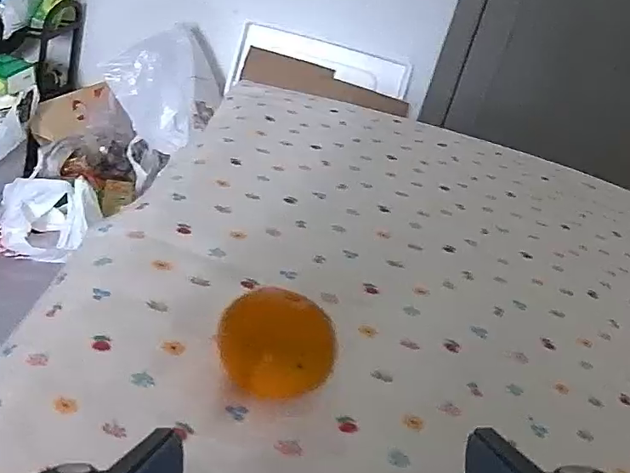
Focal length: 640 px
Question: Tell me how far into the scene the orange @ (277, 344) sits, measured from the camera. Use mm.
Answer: Around 201 millimeters.

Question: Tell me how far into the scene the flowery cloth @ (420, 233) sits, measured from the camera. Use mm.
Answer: Around 350 millimeters.

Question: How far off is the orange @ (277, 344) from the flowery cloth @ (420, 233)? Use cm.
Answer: Around 17.1 centimeters.

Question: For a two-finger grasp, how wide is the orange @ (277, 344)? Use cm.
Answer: Around 4.0 centimeters.

